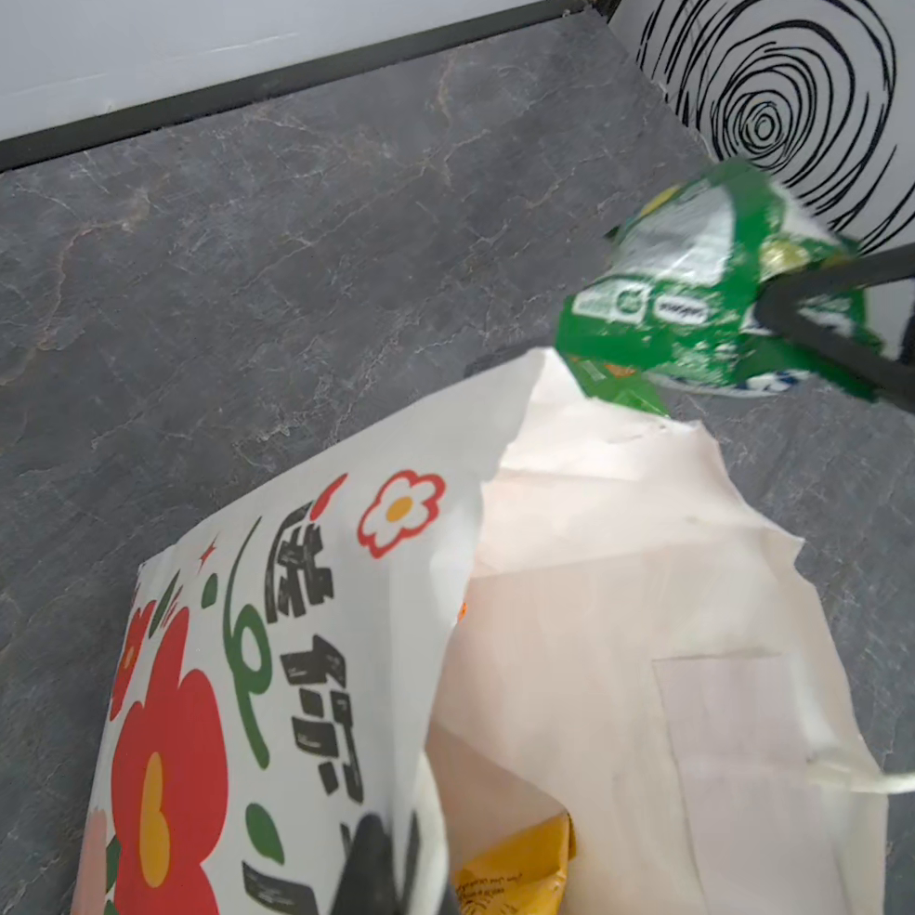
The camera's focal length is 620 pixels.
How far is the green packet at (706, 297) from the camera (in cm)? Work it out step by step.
Physical span ≈ 9.6 cm
Opposite edges: (698, 179), (714, 392)
Apparent span = √((714 − 698)² + (392 − 179)²) = 214 px
Distance = focal length × physical span ÷ apparent span = 620 × 9.6 ÷ 214 = 27.8 cm
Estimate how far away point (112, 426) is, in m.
0.366
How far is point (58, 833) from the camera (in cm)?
29.9
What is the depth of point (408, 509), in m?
0.106
